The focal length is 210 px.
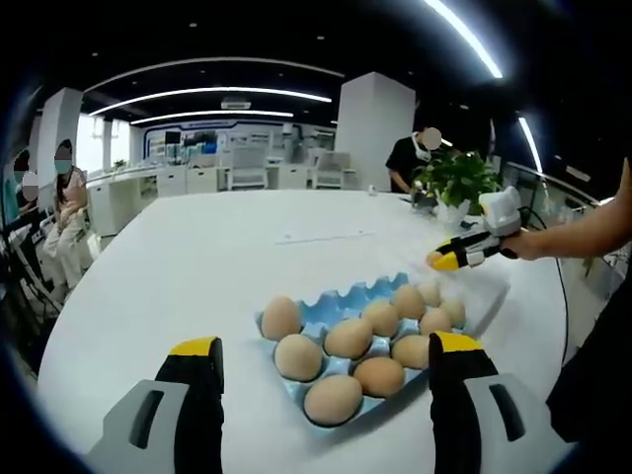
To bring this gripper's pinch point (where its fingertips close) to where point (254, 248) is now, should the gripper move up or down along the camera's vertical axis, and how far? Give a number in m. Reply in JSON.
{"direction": "up", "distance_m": 0.034}

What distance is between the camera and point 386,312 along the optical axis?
0.645ft

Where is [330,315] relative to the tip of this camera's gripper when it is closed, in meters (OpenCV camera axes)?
(0.011, 0.038, 0.111)

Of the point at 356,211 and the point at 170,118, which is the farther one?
the point at 170,118

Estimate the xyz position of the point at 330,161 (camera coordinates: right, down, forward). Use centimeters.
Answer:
(10.3, -106.7, 271.1)

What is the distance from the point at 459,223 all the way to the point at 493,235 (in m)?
0.590

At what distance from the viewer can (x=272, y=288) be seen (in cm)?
30.1

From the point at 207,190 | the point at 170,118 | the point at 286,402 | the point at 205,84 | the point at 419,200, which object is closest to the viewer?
the point at 286,402

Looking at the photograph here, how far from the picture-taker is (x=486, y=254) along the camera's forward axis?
10.61 inches

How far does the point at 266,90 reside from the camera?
367.7cm

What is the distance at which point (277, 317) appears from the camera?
188mm

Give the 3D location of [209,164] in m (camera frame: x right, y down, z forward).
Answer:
(-1.364, -0.916, 2.160)

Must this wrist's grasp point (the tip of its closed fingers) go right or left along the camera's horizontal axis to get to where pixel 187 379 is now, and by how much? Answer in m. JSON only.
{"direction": "left", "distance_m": 0.052}

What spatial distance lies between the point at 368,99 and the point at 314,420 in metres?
3.618

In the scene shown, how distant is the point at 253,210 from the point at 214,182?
1883 mm

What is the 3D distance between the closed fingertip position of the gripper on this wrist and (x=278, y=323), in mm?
78

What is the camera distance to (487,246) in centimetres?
26.7

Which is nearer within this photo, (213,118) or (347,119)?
(347,119)

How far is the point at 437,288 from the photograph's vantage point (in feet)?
0.846

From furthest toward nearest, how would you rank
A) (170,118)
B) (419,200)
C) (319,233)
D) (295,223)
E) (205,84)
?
(170,118) → (205,84) → (419,200) → (295,223) → (319,233)

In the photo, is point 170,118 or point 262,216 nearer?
point 262,216

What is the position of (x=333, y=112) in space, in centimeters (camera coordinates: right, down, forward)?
(30.5, -369.5, 525.7)

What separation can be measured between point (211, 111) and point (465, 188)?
21.156 feet

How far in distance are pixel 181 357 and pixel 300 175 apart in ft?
8.860

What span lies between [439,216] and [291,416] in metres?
0.925

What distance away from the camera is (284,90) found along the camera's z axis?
12.423 feet

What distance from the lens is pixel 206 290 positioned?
0.272 meters
